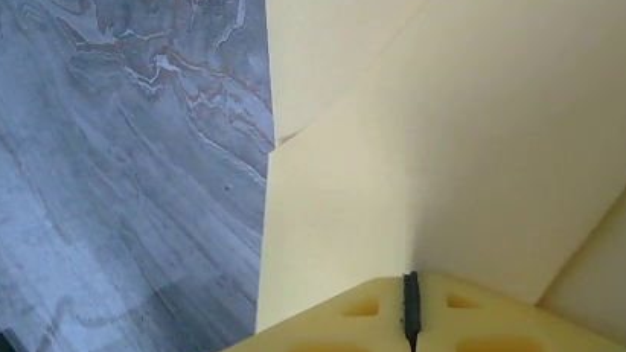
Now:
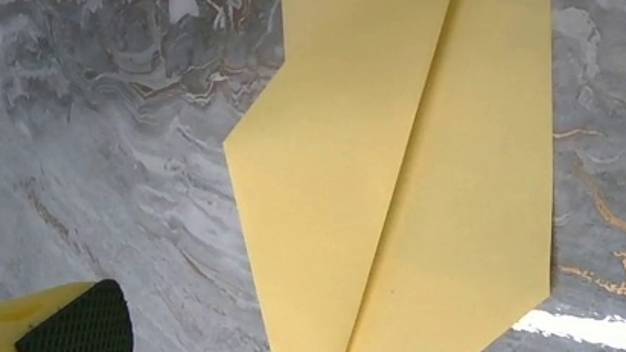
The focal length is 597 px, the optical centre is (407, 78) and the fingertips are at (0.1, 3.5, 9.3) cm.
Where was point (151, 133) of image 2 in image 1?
[89, 99]
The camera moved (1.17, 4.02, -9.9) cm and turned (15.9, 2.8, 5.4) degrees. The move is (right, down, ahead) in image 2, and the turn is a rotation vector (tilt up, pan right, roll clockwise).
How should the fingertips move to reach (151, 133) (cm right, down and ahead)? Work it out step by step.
Match in image 1: (89, 99)
Lens distortion: small
With the camera's turn undone = (89, 99) rotated by (-15.9, -2.8, -5.4) degrees = (42, 309)
Parallax in y = 309 - 133 = 176 px
Pixels from centre = 309 - 78 = 231 px
Depth = (focal length · move down - pixels from centre · move ahead) / parallax = (597 · 4.02 - 231 · (-9.9)) / 176 = (2399.94 - (-2286.9)) / 176 = 4686.84 / 176 = 26.6 cm
Right of the camera = (x - centre x) · depth / focal length = (151 - 407) · 26.6 / 597 = -11.4 cm
Down from the camera = (y - centre y) · depth / focal length = (133 - 78) · 26.6 / 597 = 2.5 cm
From the fingertips = (right, down, depth) - fingertips = (-11.4, 2.5, 26.6) - (0.1, 3.5, 9.3) = (-11.5, -1.0, 17.3) cm
Would closing now pinch that exact spot? no
